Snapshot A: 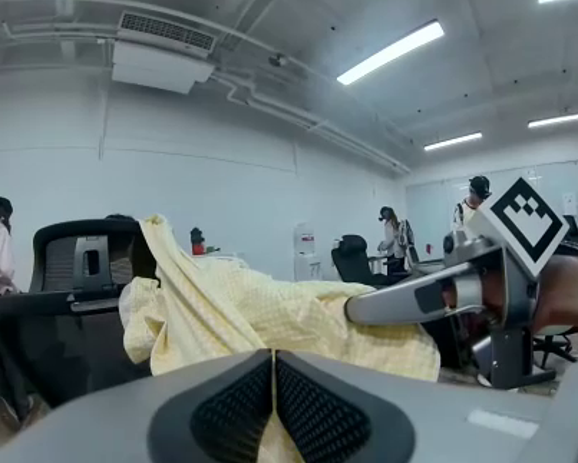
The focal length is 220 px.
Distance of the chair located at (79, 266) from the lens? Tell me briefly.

Looks like 0.26 m.

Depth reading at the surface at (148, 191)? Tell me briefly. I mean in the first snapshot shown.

That's 1.99 m.

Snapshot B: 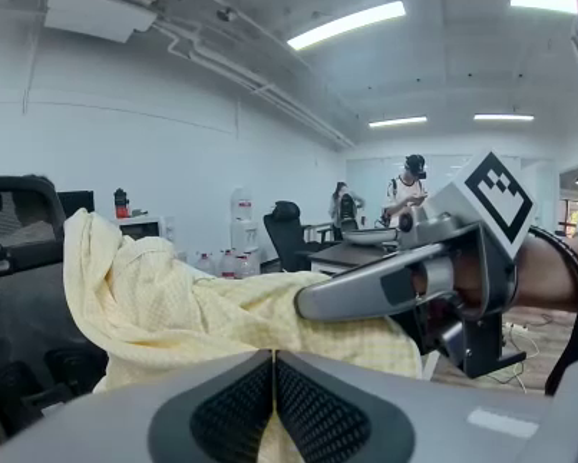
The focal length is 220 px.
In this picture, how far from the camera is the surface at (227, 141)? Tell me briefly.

2.95 m from the camera.

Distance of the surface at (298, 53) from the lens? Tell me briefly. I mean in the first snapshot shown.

Looks like 2.54 m.

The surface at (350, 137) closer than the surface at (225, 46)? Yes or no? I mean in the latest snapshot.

No

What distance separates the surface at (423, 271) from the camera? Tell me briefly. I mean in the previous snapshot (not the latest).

It's 1.43 m away.

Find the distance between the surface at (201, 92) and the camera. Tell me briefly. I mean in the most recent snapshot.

It's roughly 2.51 m from the lens.

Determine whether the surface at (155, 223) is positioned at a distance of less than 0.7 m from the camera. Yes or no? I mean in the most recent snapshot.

No

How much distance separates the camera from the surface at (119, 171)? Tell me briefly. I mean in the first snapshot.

Roughly 1.79 m.

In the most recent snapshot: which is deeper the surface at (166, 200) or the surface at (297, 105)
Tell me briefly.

I'd go with the surface at (297, 105).

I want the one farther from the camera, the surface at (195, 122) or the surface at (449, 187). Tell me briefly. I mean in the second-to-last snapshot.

The surface at (449, 187) lies farther out.

